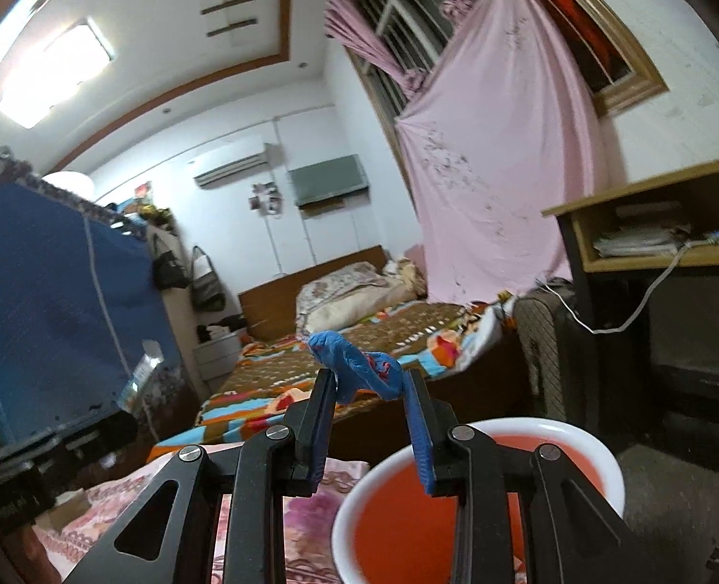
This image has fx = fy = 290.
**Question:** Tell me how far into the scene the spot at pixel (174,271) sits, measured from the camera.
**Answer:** 1.84 m

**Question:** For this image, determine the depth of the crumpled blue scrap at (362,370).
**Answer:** 0.11 m

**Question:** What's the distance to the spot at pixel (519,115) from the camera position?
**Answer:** 0.82 m

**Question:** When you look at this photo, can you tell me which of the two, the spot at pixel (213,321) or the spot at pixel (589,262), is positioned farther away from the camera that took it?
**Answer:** the spot at pixel (213,321)

